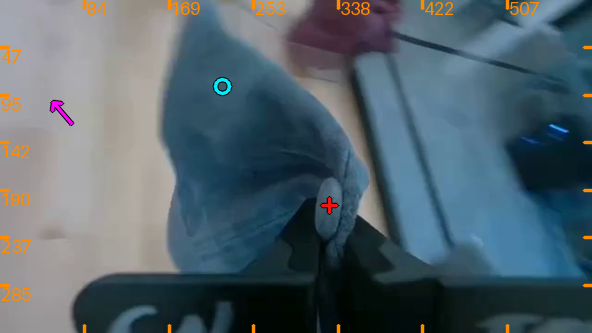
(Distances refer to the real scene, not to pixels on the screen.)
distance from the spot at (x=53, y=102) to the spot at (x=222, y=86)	35.2 centimeters.
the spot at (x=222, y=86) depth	13.5 centimeters.
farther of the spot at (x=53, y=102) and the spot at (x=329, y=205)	The spot at (x=53, y=102).
